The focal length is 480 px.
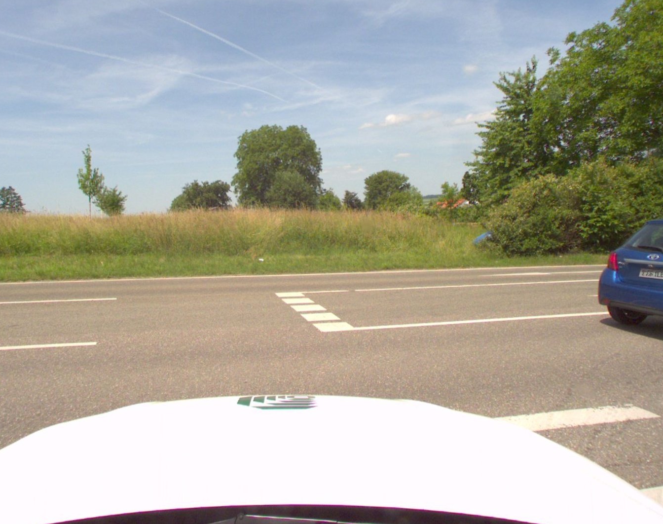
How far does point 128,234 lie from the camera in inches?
533

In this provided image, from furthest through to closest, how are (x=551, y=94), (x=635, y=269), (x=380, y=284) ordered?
(x=551, y=94) → (x=380, y=284) → (x=635, y=269)

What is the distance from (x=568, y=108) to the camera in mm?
20849

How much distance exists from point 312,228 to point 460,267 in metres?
4.88

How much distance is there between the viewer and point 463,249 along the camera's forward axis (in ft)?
54.6

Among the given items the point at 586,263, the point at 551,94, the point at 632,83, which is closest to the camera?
the point at 586,263

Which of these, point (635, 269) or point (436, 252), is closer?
point (635, 269)

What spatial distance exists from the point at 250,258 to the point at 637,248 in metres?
9.61

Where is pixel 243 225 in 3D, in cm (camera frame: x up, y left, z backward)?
(121, 299, -1559)

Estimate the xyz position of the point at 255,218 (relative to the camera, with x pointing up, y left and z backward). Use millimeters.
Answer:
(1512, 2778, -16680)

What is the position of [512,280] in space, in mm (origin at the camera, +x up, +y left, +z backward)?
(-363, -3859, -11223)

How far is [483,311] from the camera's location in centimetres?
783

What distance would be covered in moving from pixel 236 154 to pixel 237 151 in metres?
0.61

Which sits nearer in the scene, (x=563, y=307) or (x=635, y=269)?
(x=635, y=269)

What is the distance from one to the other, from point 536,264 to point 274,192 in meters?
51.7

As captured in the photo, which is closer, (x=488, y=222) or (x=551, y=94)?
(x=488, y=222)

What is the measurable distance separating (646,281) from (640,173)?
13.9 m

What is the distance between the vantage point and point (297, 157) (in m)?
72.2

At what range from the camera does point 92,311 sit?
7046 millimetres

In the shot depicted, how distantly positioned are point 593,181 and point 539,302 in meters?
10.1

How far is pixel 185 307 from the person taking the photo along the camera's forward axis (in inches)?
297

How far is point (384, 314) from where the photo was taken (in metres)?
7.45

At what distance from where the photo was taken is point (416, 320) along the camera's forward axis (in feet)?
23.3
